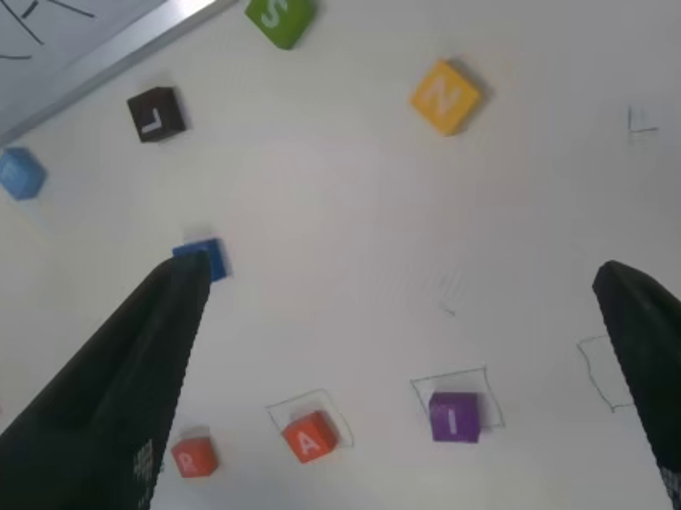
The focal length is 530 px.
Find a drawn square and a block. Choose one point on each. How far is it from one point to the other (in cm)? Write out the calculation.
Drawn square: at (463, 381), depth ≈ 34.7 cm
Block: at (446, 99), depth ≈ 28.2 cm
Difference in the image plane ≈ 16.4 cm
Depth difference = 34.7 − 28.2 = 6.5 cm
Total distance = √(difference in the image plane² + depth difference²) = √(16.4² + 6.5²) = 17.6 cm
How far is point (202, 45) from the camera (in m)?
0.337
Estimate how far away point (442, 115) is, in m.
0.286
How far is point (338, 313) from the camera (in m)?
0.364
